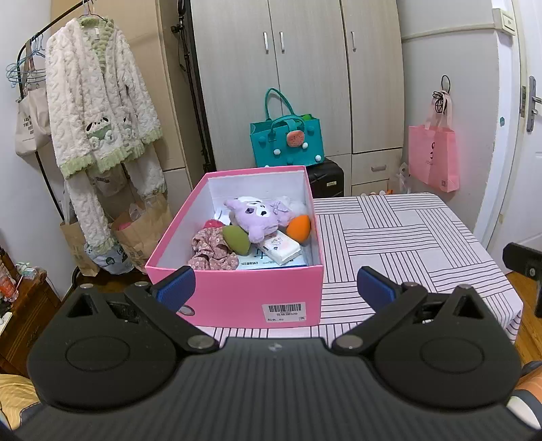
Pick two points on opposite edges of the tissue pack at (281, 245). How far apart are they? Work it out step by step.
True size ≈ 4.6 cm
Endpoints: (271, 259), (289, 237)
Apparent size = √((289 − 271)² + (259 − 237)²) = 28 px
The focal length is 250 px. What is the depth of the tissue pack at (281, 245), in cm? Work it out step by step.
Depth = focal length × true size / apparent size = 250 × 4.6 / 28 = 41.1 cm
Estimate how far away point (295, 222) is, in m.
0.41
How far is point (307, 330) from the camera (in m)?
0.29
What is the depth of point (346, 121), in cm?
118.9
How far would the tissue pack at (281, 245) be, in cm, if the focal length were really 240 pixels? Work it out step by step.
Depth = focal length × true size / apparent size = 240 × 4.6 / 28 = 39.4 cm
